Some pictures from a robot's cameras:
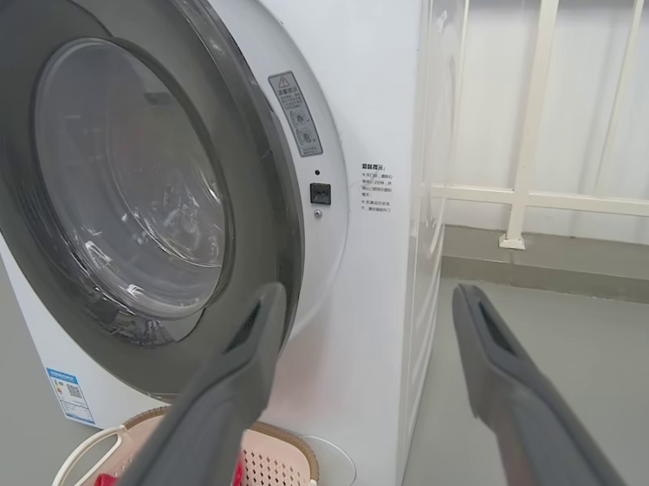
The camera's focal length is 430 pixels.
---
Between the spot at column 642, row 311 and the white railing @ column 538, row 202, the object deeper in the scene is the white railing @ column 538, row 202.
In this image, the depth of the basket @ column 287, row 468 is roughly 56.5 cm.
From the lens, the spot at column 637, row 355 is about 90.4 cm away.
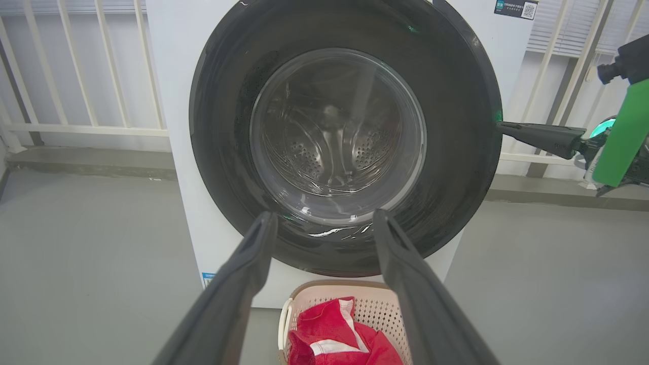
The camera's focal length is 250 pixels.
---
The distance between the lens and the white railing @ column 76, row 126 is 127.2 cm.
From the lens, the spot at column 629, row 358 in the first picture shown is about 90.0 cm away.
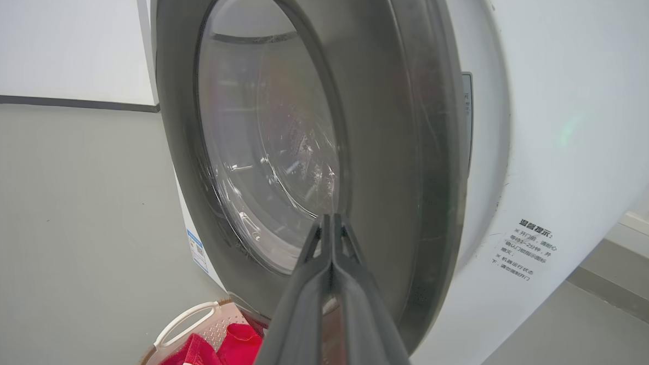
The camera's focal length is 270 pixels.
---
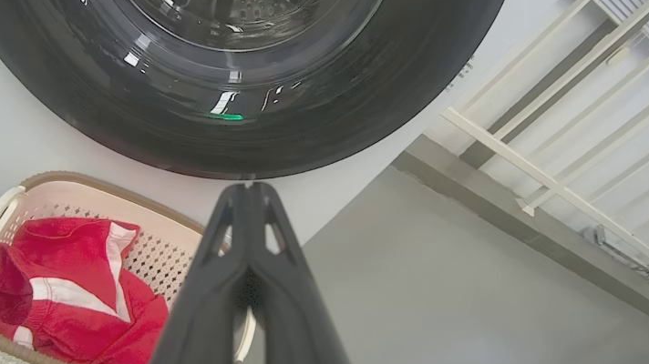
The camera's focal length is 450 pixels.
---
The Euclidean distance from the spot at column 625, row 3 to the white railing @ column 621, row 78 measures 27.2 cm.
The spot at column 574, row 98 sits 169.9 cm from the camera.
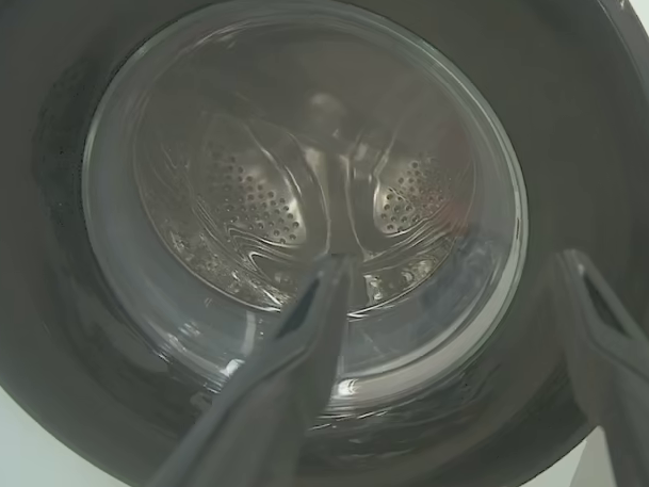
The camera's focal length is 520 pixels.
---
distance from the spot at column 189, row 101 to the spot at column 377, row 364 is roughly 26.6 cm
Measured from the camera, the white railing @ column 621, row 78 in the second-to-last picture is 165.8 cm away.
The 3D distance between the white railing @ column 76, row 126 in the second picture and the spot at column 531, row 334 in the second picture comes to 219.4 cm.
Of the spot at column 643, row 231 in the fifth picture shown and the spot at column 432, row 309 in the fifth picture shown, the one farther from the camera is the spot at column 432, row 309 in the fifth picture shown.
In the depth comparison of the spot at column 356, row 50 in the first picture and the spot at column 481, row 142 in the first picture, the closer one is the spot at column 356, row 50 in the first picture.
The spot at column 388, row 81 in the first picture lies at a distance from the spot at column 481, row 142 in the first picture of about 109.9 cm.
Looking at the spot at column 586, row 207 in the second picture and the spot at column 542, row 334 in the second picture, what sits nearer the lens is the spot at column 542, row 334 in the second picture.
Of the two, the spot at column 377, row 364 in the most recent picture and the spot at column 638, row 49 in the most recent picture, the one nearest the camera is the spot at column 638, row 49 in the most recent picture.
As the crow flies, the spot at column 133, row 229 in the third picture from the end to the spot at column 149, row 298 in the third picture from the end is 28.8 cm.
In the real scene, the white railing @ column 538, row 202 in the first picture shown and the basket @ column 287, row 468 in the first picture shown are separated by 108.2 cm, point to point.
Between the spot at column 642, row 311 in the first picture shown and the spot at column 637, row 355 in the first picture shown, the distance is 23.6 cm.
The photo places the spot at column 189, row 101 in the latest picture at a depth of 40.4 cm.
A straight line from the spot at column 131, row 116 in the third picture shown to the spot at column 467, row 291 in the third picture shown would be 194.8 cm long.
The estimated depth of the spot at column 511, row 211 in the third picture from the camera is 22.1 cm.
